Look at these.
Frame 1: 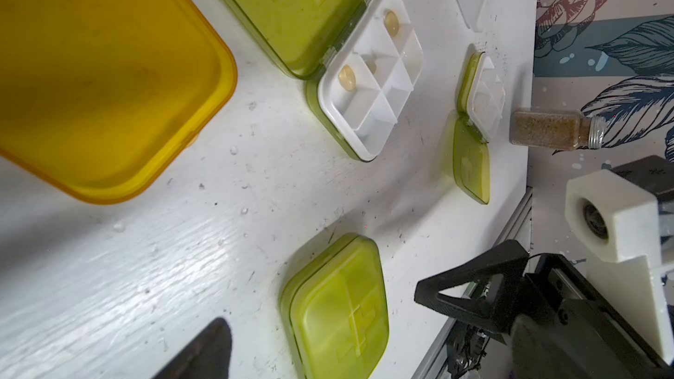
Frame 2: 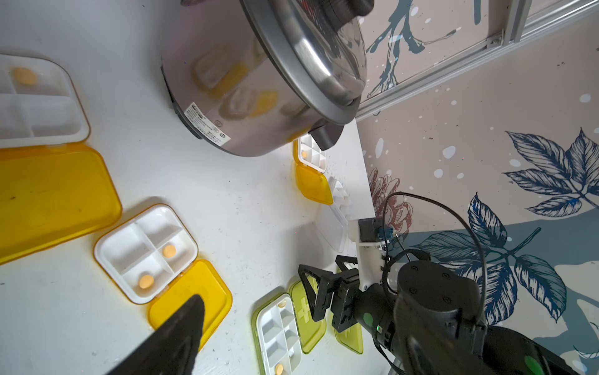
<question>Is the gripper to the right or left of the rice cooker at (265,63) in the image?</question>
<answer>Right</answer>
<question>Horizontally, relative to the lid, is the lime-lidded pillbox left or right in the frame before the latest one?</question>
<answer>Right</answer>
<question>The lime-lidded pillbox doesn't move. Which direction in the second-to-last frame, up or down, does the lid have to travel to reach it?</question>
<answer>Down</answer>
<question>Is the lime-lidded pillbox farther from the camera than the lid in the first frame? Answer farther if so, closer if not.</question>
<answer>Farther</answer>
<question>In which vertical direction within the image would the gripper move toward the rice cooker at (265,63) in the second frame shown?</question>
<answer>Up</answer>
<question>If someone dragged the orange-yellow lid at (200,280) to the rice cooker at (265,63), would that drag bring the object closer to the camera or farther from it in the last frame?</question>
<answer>Closer</answer>
